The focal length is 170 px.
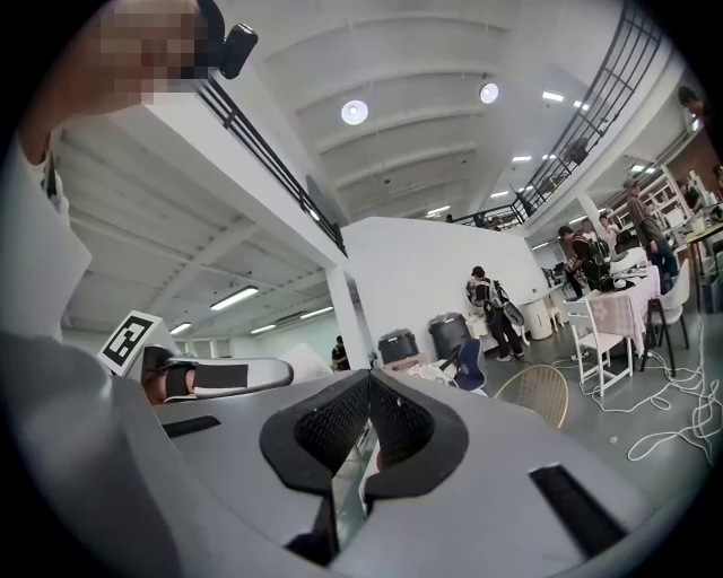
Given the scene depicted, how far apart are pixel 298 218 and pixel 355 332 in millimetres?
1671

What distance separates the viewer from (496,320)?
7.371ft

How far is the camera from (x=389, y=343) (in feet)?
7.918

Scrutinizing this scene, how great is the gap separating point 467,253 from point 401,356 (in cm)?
244.6

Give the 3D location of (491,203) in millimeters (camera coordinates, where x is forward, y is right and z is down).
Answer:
(6599, 5908, -4020)

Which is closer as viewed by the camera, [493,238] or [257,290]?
[257,290]

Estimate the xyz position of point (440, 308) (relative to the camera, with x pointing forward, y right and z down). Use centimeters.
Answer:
(307.7, 136.5, 39.1)

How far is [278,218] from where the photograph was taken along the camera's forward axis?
1.328m

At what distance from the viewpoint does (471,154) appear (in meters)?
4.950

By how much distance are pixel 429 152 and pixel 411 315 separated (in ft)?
18.417

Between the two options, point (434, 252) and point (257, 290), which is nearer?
point (257, 290)

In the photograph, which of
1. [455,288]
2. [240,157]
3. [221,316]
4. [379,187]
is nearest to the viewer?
[240,157]

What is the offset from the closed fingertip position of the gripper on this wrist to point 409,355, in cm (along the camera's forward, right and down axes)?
(222.3, 60.8, 91.1)

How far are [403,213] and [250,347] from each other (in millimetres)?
8717

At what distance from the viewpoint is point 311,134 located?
137.02 inches

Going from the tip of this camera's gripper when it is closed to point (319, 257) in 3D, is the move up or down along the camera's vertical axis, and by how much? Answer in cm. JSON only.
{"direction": "up", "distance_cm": 46.0}

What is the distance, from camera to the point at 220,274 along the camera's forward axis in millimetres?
2091

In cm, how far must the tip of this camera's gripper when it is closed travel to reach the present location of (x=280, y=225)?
165.9

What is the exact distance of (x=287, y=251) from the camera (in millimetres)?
2259

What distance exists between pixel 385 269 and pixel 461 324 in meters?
1.762

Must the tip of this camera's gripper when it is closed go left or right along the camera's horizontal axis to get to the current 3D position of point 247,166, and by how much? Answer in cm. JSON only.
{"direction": "left", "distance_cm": 92.4}

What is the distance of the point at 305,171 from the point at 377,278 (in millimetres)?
2926

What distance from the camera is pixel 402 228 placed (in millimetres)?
3510

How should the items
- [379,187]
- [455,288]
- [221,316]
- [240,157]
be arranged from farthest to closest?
[379,187]
[221,316]
[455,288]
[240,157]

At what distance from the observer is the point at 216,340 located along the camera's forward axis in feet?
15.544

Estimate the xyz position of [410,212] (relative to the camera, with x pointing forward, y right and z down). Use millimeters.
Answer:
(7644, 2048, -3598)
